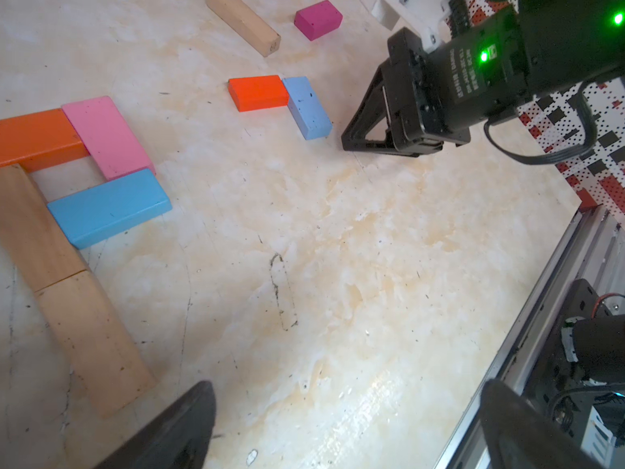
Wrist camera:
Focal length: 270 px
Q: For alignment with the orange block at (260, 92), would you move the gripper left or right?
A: Left.
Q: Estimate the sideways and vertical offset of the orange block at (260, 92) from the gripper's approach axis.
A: 8.2 cm to the left, 8.9 cm up.
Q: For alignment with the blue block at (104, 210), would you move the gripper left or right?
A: Left.
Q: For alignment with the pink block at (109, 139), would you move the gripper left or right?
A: Left.
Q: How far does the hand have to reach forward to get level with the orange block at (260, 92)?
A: 22.8 cm.
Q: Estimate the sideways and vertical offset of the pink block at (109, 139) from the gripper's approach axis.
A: 16.5 cm to the left, 6.1 cm up.
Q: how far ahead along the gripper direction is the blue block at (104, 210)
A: 10.2 cm.
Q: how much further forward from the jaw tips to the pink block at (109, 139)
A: 13.6 cm.
